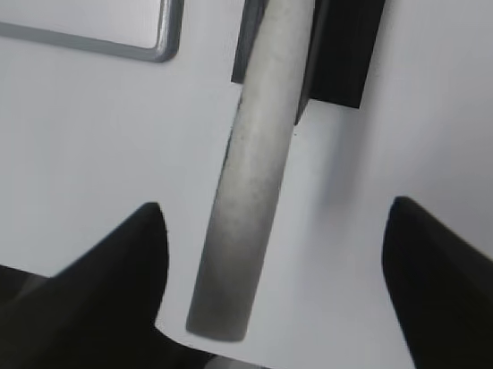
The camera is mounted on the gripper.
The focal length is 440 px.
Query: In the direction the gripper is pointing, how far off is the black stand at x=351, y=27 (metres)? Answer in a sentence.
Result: To be level with the black stand at x=351, y=27, the gripper must still advance 0.151 m.
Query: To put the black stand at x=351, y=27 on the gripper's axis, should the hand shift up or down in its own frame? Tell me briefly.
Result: Move the gripper up.
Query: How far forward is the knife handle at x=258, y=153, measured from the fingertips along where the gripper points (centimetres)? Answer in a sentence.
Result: The gripper's remaining advance to be level with the knife handle at x=258, y=153 is 1.1 cm.
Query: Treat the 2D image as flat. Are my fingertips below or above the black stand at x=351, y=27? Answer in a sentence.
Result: In the 2D image, the fingertips are below the black stand at x=351, y=27.
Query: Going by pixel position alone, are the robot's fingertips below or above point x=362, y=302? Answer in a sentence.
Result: In the picture, the robot's fingertips are above point x=362, y=302.
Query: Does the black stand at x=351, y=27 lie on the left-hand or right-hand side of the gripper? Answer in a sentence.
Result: Compared with the jaws, the black stand at x=351, y=27 is off to the right.
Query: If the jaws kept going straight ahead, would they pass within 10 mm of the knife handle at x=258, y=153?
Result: No.
